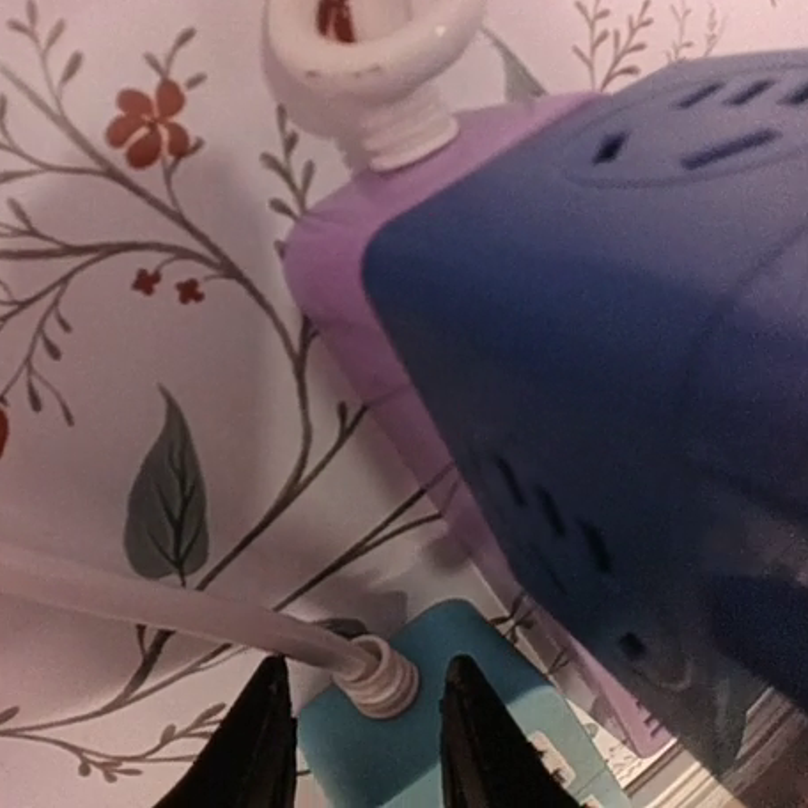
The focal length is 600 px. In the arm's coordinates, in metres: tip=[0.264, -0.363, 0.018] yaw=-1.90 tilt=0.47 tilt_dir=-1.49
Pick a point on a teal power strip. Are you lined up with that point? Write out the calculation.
Teal power strip: at (365, 762)
Going straight down, the gripper lands at: (335, 637)
Gap right in the picture: about -0.001 m
Gap up in the picture: about -0.022 m
Picture right, in the arm's axes = (cos(yaw), sin(yaw)) = (cos(-1.90), sin(-1.90)) = (-0.323, -0.946)
Picture up, in the arm's axes = (-sin(yaw), cos(yaw)) = (0.946, -0.323)
Move = gap right * picture right + gap up * picture up = -0.001 * (-0.323, -0.946) + (-0.022) * (0.946, -0.323) = (-0.020, 0.008) m
New position = tip + move = (0.264, -0.363) + (-0.020, 0.008) = (0.244, -0.355) m
Length of the move = sqrt((-0.020)^2 + 0.008^2) = 0.022 m
Lined up (within 0.02 m)? 0.022 >= 0.02, so no
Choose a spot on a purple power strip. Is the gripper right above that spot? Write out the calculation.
Purple power strip: at (326, 245)
Going straight down, the gripper lands at: (335, 637)
Gap right in the picture: about -0.004 m
Gap up in the picture: about 0.070 m
Picture right, in the arm's axes = (cos(yaw), sin(yaw)) = (cos(-1.90), sin(-1.90)) = (-0.323, -0.946)
Picture up, in the arm's axes = (-sin(yaw), cos(yaw)) = (0.946, -0.323)
Move = gap right * picture right + gap up * picture up = -0.004 * (-0.323, -0.946) + 0.070 * (0.946, -0.323) = (0.068, -0.019) m
New position = tip + move = (0.264, -0.363) + (0.068, -0.019) = (0.332, -0.382) m
Length of the move = sqrt(0.068^2 + (-0.019)^2) = 0.071 m
Lined up (within 0.02 m)? 0.071 >= 0.02, so no
